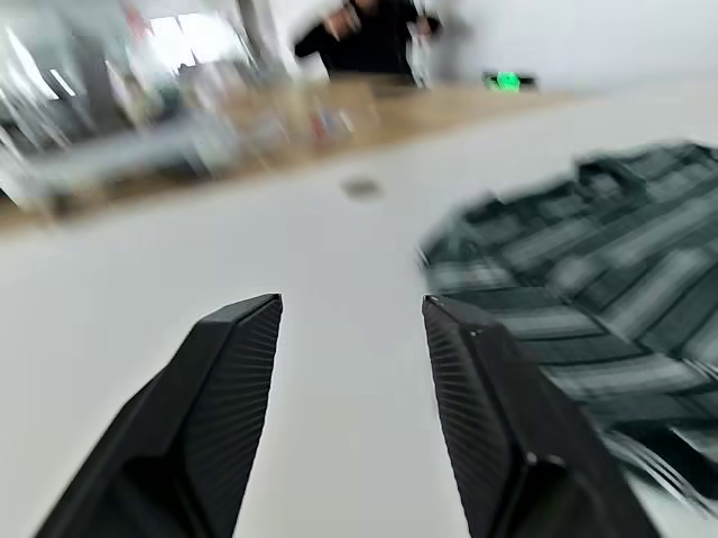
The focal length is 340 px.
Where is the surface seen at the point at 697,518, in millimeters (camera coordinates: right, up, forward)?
(109, -75, 107)

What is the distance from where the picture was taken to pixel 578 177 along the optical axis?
1.072 feet

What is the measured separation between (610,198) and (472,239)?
0.14 metres

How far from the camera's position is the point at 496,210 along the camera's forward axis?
287 millimetres

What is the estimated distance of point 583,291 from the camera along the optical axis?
7.87 inches

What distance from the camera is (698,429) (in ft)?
0.43

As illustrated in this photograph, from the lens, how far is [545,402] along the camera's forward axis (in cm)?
5.7

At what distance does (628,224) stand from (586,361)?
15.7cm

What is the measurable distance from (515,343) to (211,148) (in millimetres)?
454

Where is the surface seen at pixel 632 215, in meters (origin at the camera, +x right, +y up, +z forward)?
(0.212, 0.056, 0.266)

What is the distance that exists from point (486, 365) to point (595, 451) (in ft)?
0.06

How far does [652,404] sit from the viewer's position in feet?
0.46

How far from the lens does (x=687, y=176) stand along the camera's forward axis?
311mm

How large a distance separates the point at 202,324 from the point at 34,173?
437 mm

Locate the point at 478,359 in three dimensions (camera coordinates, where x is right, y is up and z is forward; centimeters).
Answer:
(2.2, -1.3, 6.3)

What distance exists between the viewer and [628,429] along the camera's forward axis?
0.13 metres

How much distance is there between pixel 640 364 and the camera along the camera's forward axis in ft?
0.51
